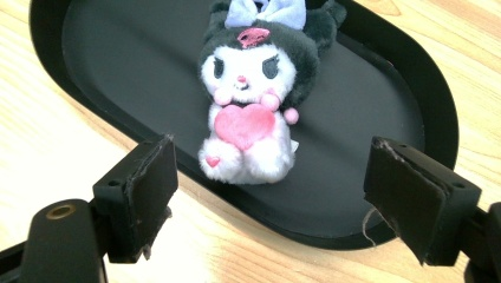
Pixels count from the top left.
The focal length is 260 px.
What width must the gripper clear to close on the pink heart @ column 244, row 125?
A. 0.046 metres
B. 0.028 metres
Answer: B
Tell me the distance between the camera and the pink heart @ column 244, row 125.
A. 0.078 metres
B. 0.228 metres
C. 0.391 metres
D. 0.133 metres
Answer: D
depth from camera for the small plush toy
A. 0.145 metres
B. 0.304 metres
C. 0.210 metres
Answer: A
